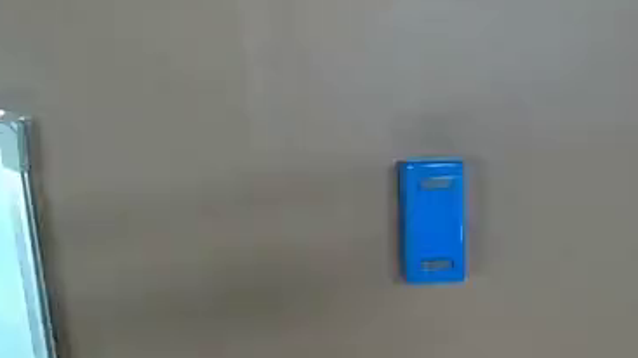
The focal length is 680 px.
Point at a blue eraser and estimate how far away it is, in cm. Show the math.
Location: (431, 183)
Opposite edges: (430, 158), (432, 282)
Apparent span = √((432 − 430)² + (282 − 158)²) = 124 px
Real span ≈ 11.0 cm
Distance = focal length × real span ÷ apparent span = 680 × 11.0 ÷ 124 = 60.3 cm
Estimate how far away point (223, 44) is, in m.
0.60
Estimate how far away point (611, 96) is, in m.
0.61
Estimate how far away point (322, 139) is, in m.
0.61
